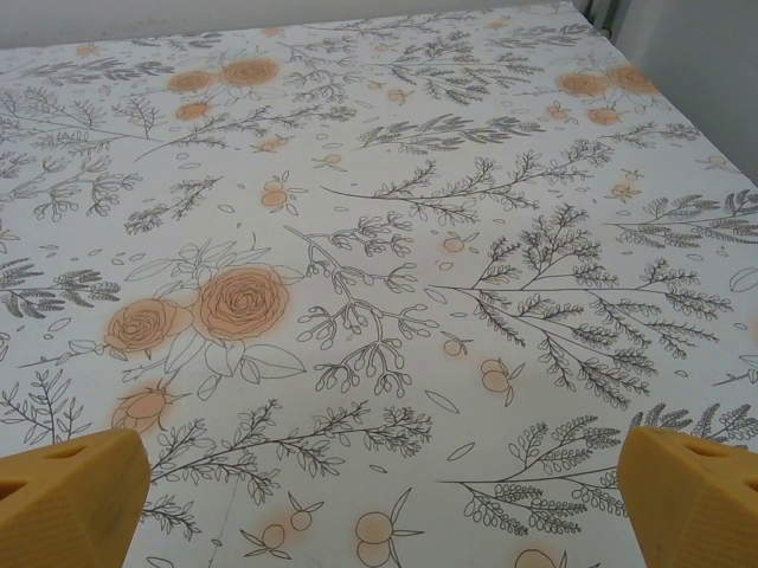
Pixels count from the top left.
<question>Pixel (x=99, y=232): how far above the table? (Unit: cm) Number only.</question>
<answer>0.0</answer>
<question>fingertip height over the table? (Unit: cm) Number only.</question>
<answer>6.3</answer>
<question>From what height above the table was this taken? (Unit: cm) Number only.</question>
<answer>15.8</answer>
